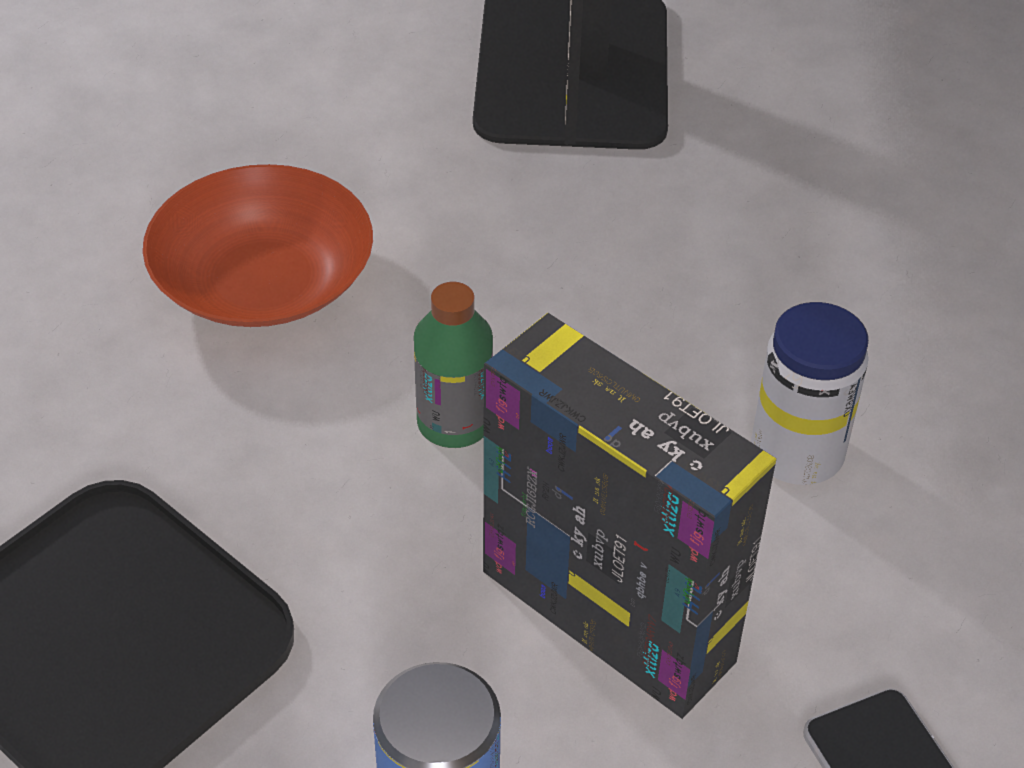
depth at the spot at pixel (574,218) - 1.47 m
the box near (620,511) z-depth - 1.05 m
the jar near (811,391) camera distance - 1.20 m
